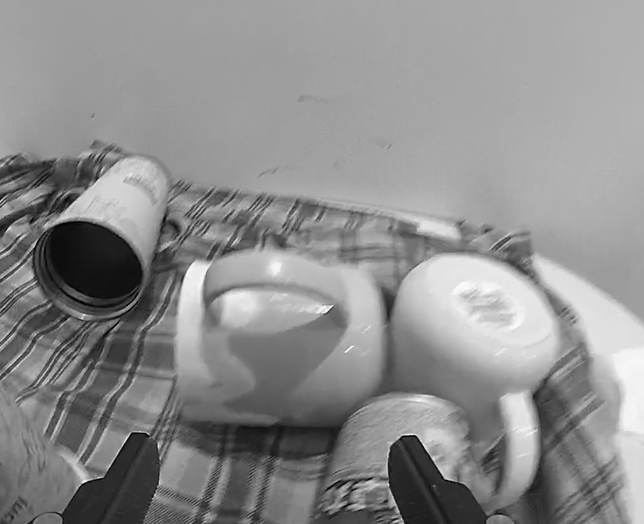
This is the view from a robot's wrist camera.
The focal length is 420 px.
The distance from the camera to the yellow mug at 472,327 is 16.2 cm.
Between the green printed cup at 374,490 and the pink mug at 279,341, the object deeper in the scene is the pink mug.
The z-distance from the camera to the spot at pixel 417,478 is 8.8 cm.
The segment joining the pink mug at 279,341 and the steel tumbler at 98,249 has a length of 18.9 cm.
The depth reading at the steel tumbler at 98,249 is 27.9 cm.
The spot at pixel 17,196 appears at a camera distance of 37.7 cm.
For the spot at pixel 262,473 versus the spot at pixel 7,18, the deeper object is the spot at pixel 7,18.
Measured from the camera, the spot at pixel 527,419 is 14.7 cm away.
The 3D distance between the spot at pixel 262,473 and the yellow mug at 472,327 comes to 12.1 cm.
